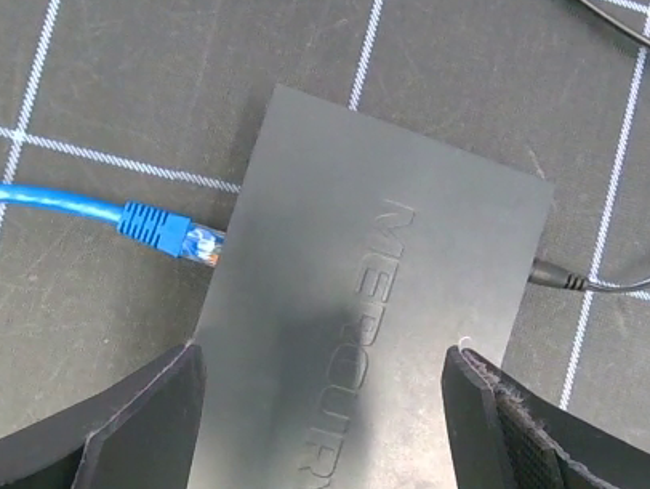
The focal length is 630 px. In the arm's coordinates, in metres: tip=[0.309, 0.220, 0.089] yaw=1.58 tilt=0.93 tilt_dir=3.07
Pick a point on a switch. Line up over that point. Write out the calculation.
Switch: pixel (370, 310)
Going straight down, the gripper lands at: (307, 358)
Gap right in the image ≈ 0.020 m
Gap up in the image ≈ 0.015 m
Image right, in the arm's axes = (cos(yaw), sin(yaw)) = (cos(1.58), sin(1.58)) = (-0.009, 1.000)
Image up, in the arm's axes = (-sin(yaw), cos(yaw)) = (-1.000, -0.009)
Move = gap right * image right + gap up * image up = 0.020 * (-0.009, 1.000) + 0.015 * (-1.000, -0.009) = (-0.015, 0.020) m
New position = tip + move = (0.309, 0.220) + (-0.015, 0.020) = (0.294, 0.240) m
Length of the move = sqrt((-0.015)^2 + 0.020^2) = 0.025 m
Already lined up (within 0.02 m)? 0.025 >= 0.02, so no
